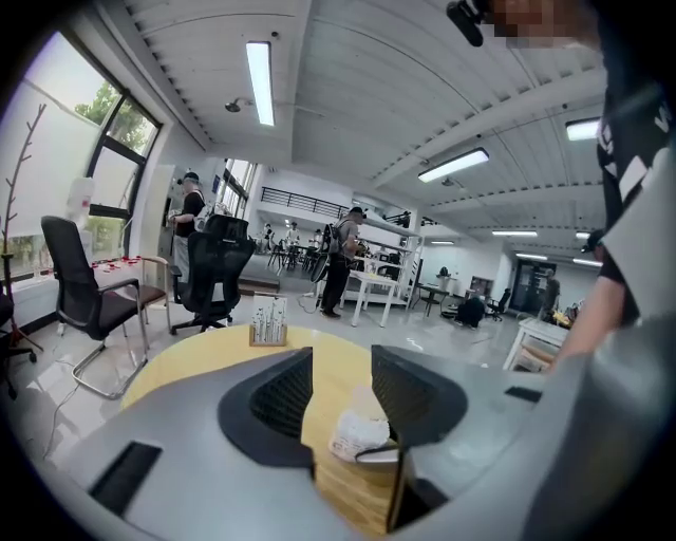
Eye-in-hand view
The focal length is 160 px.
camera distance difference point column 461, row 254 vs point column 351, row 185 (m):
1.59
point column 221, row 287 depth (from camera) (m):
1.09
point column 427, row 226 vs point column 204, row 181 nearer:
point column 204, row 181
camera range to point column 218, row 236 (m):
0.91
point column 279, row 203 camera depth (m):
4.58
